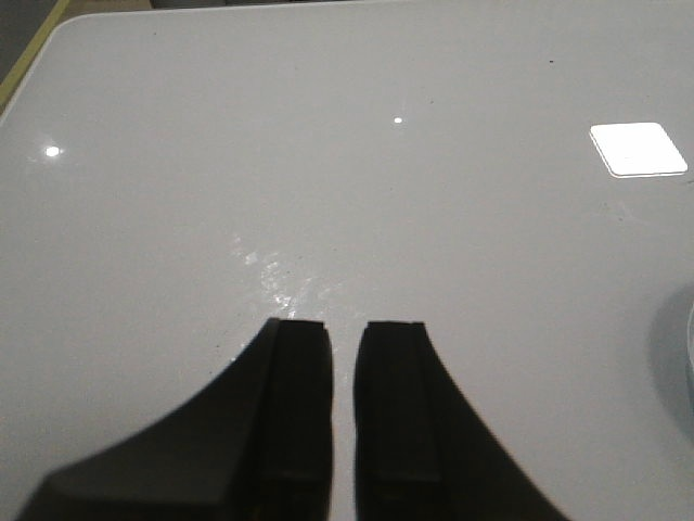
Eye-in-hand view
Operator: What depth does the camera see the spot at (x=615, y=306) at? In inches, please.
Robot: 15.8 in
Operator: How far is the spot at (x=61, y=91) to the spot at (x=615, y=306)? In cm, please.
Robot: 61.6 cm
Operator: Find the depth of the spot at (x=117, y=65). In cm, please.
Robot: 65.4 cm
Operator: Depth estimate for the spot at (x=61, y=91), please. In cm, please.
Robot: 62.0 cm
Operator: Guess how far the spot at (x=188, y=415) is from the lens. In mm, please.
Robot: 79 mm
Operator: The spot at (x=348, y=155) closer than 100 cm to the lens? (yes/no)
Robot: yes
